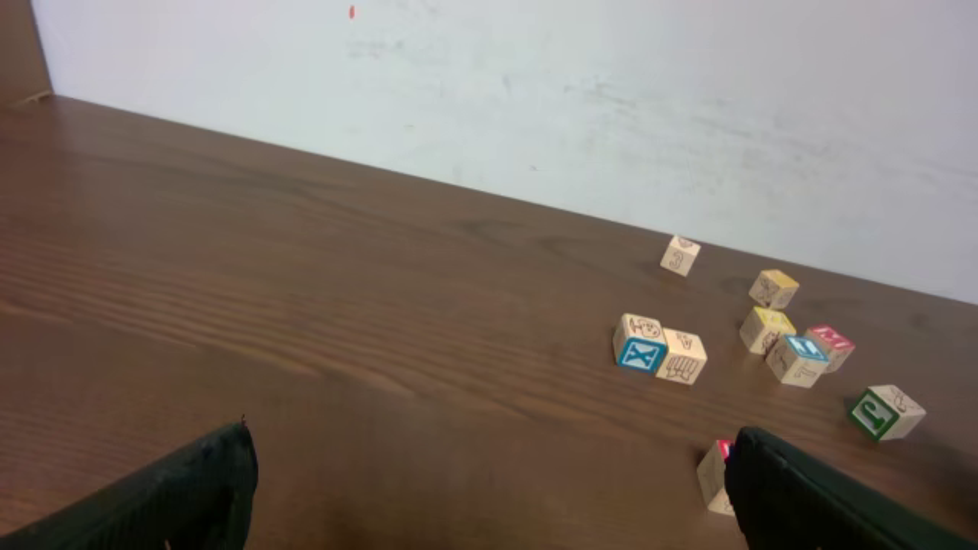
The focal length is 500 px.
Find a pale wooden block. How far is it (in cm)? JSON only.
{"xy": [683, 364], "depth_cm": 37.3}
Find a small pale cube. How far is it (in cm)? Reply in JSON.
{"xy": [775, 287], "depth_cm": 50.4}
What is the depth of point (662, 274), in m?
0.532
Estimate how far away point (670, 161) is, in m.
0.576
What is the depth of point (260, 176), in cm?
52.7
